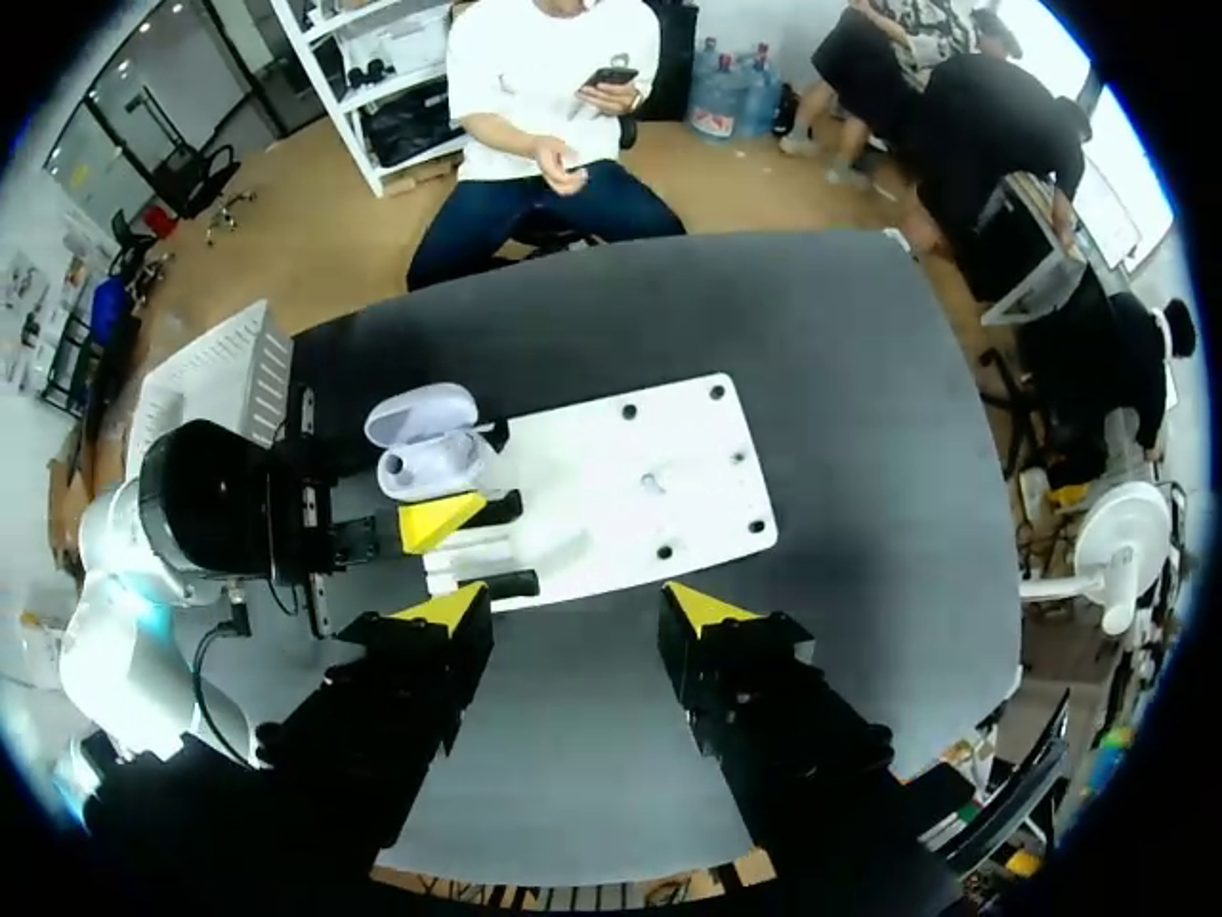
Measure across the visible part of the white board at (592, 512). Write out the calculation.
Actual span: about 15.9 cm
Edges: (569, 406), (610, 591)
Span in the image = sqrt((610 - 569)^2 + (591 - 406)^2) = 189 px
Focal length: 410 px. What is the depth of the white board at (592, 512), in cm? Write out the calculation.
Distance = focal length * actual span / span in the image = 410 * 15.9 / 189 = 34.5 cm
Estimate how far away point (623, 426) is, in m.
0.343
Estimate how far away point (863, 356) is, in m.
0.359
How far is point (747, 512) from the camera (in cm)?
31.7
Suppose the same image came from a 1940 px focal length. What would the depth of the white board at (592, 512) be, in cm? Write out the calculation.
Distance = focal length * actual span / span in the image = 1940 * 15.9 / 189 = 163.2 cm
